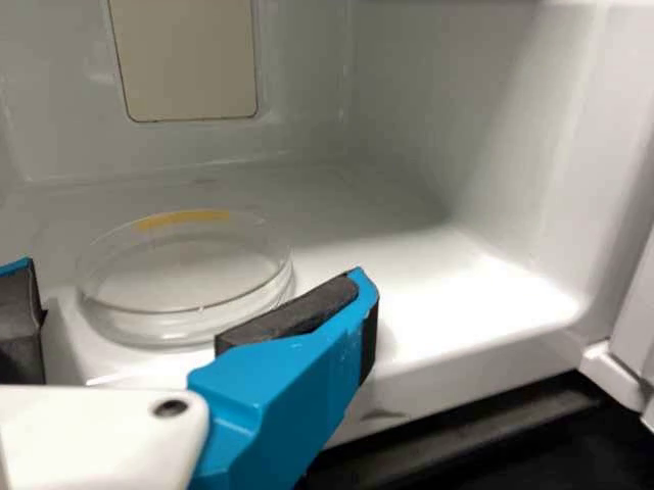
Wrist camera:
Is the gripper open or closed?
The gripper is open.
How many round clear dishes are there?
One dish
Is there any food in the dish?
No, there's no food in the dish.
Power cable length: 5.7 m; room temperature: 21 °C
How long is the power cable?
5.7 m
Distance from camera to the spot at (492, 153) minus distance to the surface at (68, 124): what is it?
approximately -8.3 cm
